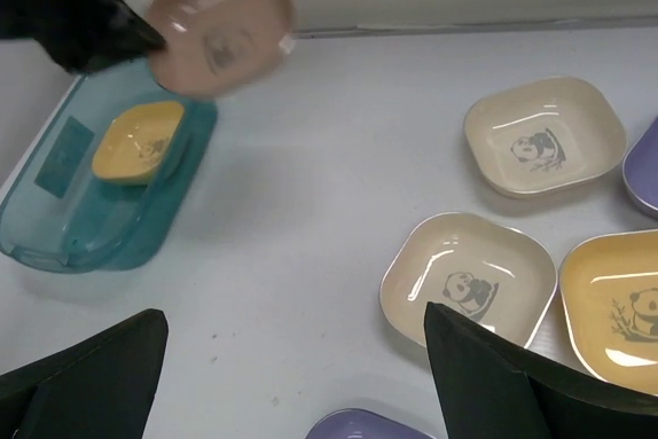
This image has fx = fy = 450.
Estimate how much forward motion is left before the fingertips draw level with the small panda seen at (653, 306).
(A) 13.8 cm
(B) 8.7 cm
(A)
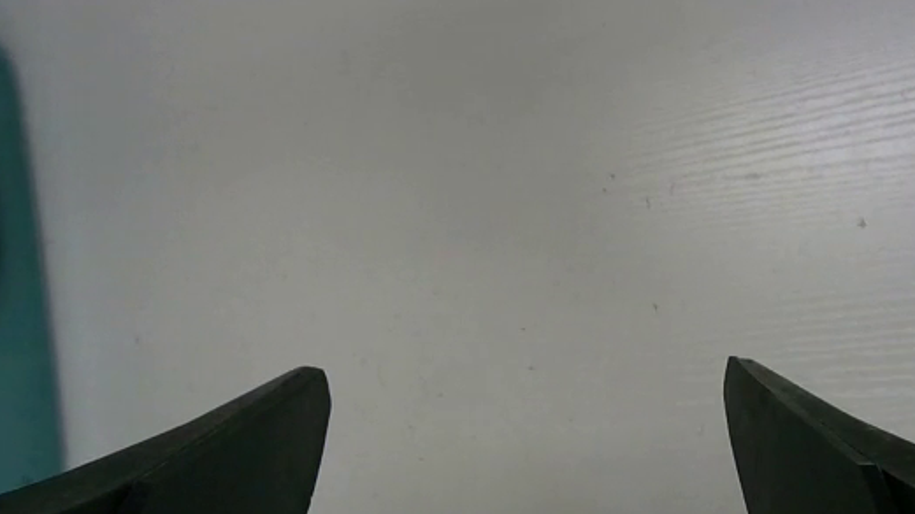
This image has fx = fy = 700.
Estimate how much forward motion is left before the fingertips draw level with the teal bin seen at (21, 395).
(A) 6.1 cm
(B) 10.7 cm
(B)
